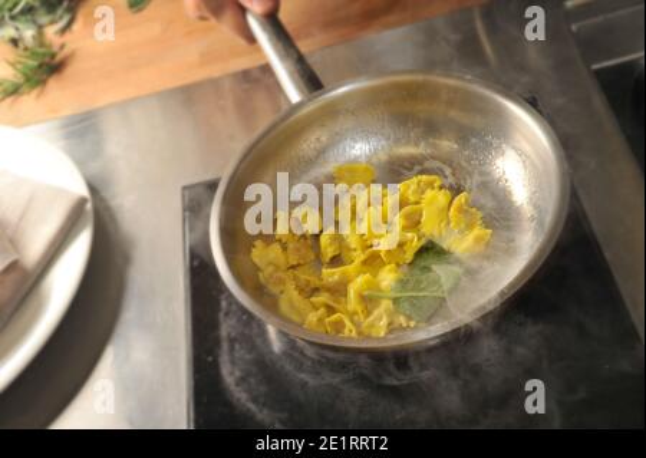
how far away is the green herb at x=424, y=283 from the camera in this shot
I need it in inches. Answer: 28.7 in
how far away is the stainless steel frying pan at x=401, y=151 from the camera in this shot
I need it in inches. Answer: 32.3 in
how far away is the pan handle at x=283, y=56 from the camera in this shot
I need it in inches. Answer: 31.5 in
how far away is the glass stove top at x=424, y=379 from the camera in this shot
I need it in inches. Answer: 27.5 in
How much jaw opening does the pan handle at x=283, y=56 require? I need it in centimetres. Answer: 2.7 cm
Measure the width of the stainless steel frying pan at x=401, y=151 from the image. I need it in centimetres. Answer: 26.8 cm
